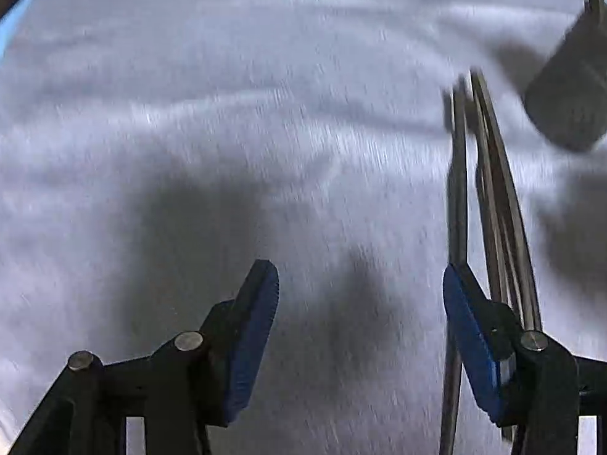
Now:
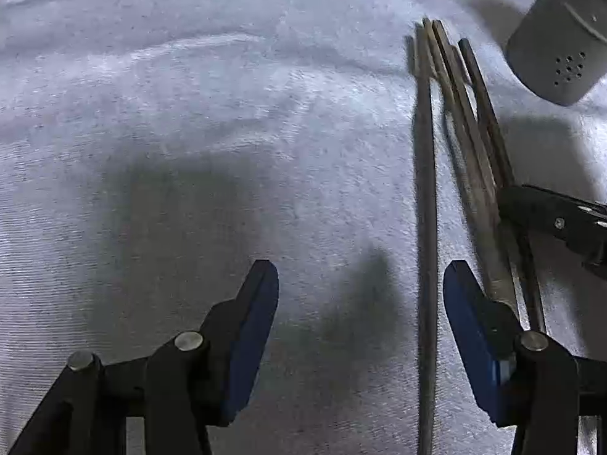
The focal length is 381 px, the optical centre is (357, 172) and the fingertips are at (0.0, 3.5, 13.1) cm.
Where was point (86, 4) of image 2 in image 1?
[123, 49]
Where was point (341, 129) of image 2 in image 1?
[372, 187]
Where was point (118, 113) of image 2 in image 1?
[165, 167]
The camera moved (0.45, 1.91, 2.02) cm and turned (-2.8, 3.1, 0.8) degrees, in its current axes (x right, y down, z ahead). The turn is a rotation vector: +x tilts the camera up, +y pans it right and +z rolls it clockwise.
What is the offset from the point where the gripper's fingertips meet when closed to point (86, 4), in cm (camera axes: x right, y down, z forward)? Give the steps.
In image 1: (123, 49)
Lens distortion: too large to triangulate
Depth ~ 19.4 cm
Right of the camera ~ -18.8 cm
Down from the camera ~ -11.7 cm
Offset = (right, down, depth) - fingertips = (-18.8, -11.7, 19.4) - (0.0, 3.5, 13.1) = (-18.8, -15.2, 6.3) cm
If I closed now, would that point be between the fingertips? no
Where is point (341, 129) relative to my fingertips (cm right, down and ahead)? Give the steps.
In image 1: (372, 187)
Lens distortion: small
With the camera's turn undone = (372, 187) rotated by (2.8, -3.1, -0.8) degrees = (351, 168)
Shift in y = 168 - 129 = 39 px
Pixels from centre = 168 - 172 = -4 px
Depth = (focal length * move down - pixels from centre * move ahead) / shift = (381 * 1.91 - (-4) * 2.02) / 39 = (727.71 - (-8.08)) / 39 = 735.79 / 39 = 18.9 cm
Right of the camera = (x - centre x) * depth / focal length = (341 - 357) * 18.9 / 381 = -0.8 cm
Down from the camera = (y - centre y) * depth / focal length = (129 - 172) * 18.9 / 381 = -2.1 cm
Offset = (right, down, depth) - fingertips = (-0.8, -2.1, 18.9) - (0.0, 3.5, 13.1) = (-0.8, -5.6, 5.8) cm
If I closed now, would that point be between the fingertips? no
